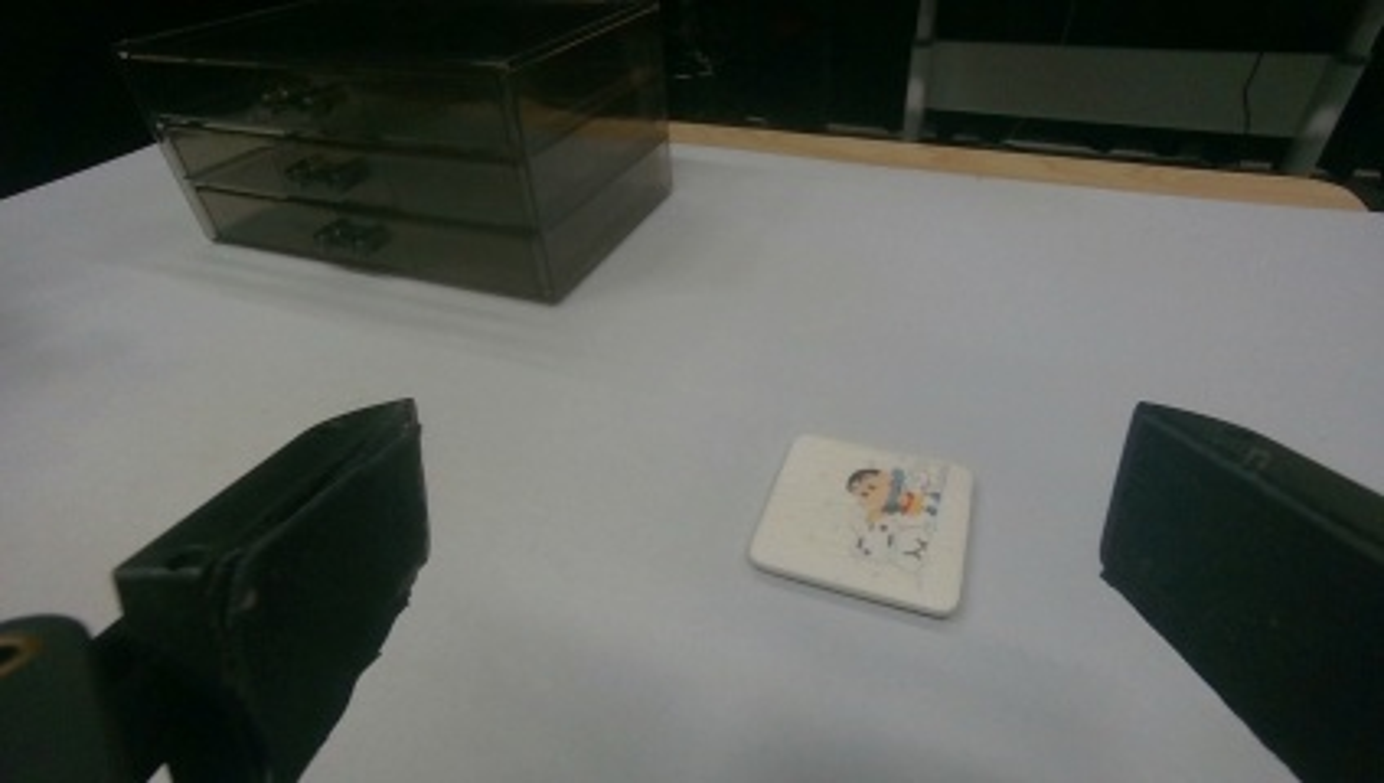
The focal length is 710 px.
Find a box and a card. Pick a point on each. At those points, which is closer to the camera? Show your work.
Box: pixel (419, 138), depth: about 30.1 cm
Card: pixel (863, 533), depth: about 20.8 cm
Depths: 20.8 < 30.1
Closer: card
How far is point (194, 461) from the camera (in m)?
0.259
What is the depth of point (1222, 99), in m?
1.478
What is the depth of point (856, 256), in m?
0.349
